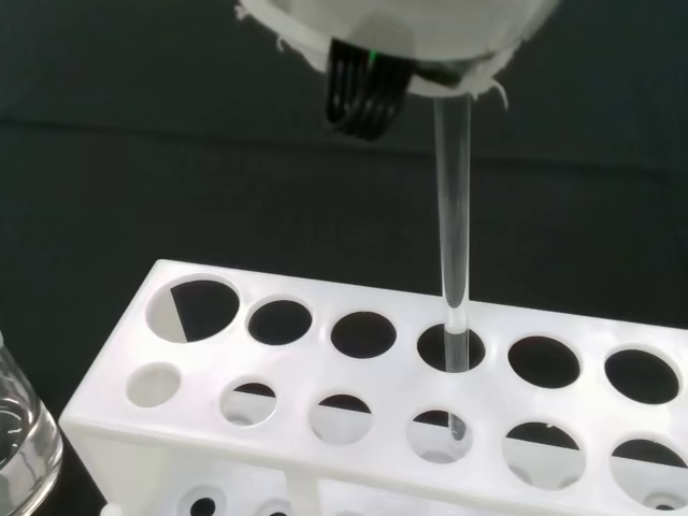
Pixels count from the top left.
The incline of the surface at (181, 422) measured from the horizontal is 2 deg.
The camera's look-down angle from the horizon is 44 deg.
